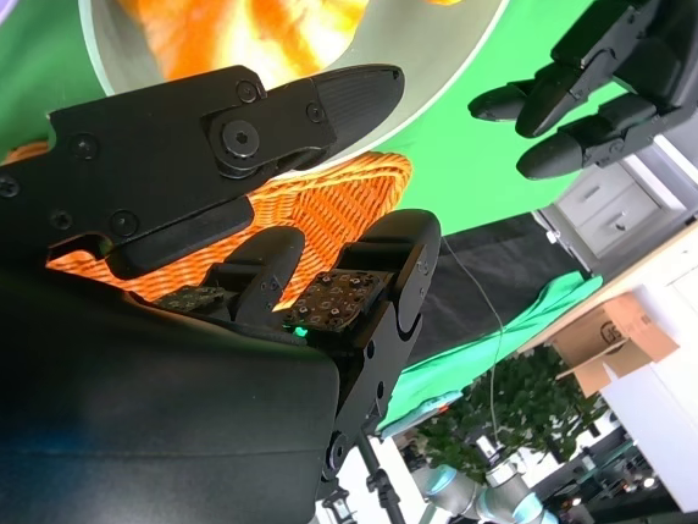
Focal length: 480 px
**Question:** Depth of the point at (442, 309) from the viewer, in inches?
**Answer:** 43.1 in

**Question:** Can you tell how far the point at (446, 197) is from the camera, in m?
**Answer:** 0.621 m

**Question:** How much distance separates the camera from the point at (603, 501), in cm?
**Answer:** 582.3 cm

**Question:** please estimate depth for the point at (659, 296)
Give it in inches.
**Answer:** 91.3 in

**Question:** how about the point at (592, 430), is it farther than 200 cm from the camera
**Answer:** yes

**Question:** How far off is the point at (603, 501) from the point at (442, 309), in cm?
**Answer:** 622.2 cm

